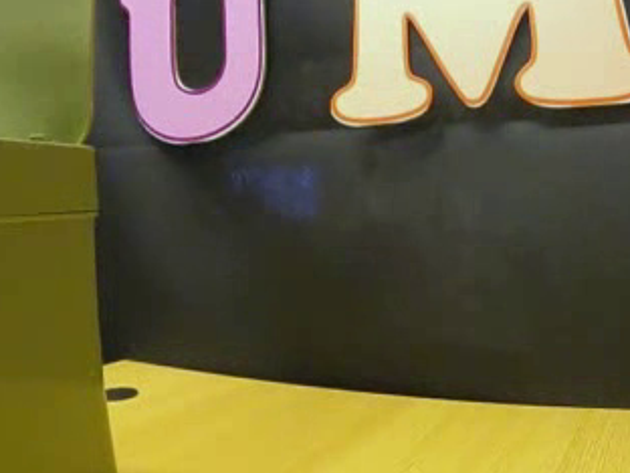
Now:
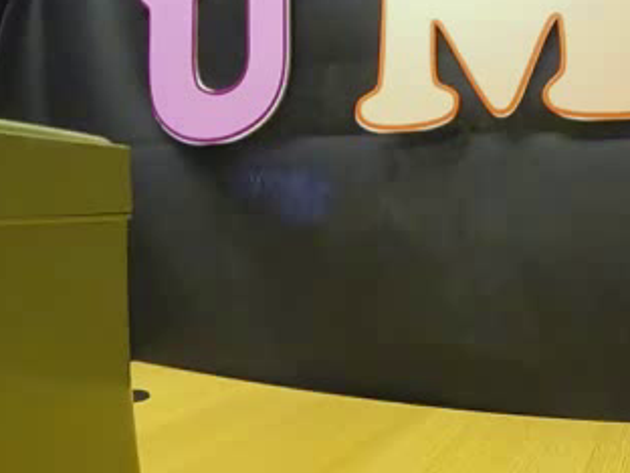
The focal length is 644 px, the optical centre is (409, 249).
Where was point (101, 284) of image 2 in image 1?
[71, 282]
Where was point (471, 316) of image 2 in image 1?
[451, 306]
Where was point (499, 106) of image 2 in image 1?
[472, 96]
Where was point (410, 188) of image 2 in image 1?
[388, 181]
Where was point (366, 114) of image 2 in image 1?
[341, 108]
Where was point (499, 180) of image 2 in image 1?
[475, 170]
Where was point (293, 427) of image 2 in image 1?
[278, 420]
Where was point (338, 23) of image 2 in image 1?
[312, 19]
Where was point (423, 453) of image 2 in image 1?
[404, 443]
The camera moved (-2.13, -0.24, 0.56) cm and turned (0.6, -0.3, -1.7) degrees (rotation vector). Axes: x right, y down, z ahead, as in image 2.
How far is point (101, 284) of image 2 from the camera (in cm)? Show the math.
Match in image 1: (71, 282)
Lens distortion: too large to triangulate
Depth by eye ≈ 33.9 cm
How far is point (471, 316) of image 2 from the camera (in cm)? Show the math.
Match in image 1: (451, 306)
Lens distortion: too large to triangulate
Depth by eye ≈ 72.3 cm
